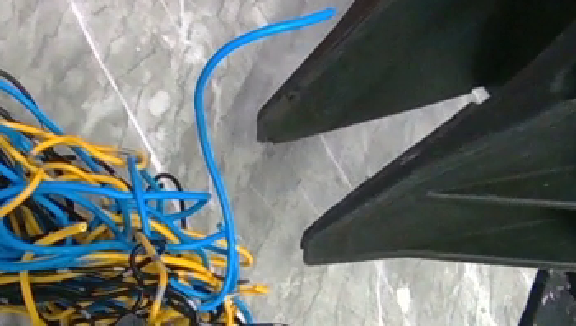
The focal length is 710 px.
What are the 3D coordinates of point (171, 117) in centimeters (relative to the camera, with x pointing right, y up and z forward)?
(-4.0, 1.5, 24.3)

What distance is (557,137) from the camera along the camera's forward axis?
0.606ft

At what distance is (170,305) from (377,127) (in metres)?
0.159

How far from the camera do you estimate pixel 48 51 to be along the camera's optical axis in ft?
0.711

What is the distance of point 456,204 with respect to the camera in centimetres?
19.5

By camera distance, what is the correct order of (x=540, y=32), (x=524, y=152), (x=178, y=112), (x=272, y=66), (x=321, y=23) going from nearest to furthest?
(x=524, y=152) → (x=540, y=32) → (x=178, y=112) → (x=272, y=66) → (x=321, y=23)

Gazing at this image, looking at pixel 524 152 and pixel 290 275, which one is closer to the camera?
pixel 524 152

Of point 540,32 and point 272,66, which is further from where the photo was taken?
point 272,66

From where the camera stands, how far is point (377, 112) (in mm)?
241

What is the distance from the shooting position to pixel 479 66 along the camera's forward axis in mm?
241

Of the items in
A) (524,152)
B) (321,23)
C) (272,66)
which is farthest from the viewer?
(321,23)

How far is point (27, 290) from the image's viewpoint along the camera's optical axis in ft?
0.543

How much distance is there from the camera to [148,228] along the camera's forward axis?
166 millimetres

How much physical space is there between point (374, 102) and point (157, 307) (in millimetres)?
105

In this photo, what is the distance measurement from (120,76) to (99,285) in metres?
0.088

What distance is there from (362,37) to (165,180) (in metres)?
0.076

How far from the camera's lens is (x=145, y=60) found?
0.240m

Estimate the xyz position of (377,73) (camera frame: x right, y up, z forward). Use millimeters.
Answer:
(26, 27, 229)

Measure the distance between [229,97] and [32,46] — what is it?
0.075 metres

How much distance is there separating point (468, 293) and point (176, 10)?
181 mm

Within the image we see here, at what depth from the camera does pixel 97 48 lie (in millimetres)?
229

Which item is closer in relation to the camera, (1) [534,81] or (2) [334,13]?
(1) [534,81]

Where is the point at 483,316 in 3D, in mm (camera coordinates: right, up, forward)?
(88, -71, 335)
